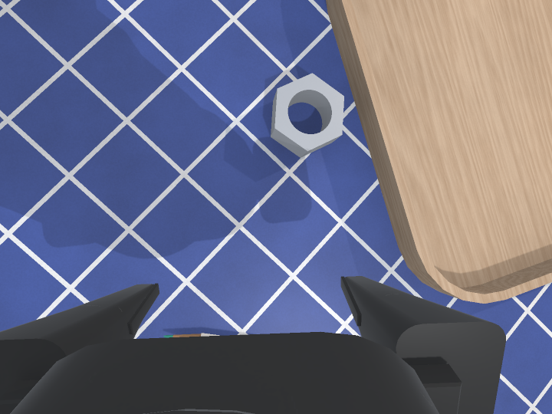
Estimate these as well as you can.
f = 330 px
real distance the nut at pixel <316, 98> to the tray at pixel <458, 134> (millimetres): 82
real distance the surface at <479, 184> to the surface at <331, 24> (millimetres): 117
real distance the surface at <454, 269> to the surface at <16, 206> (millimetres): 218
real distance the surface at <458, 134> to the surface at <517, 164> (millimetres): 39
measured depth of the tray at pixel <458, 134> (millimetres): 178
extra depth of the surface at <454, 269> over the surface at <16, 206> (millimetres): 23
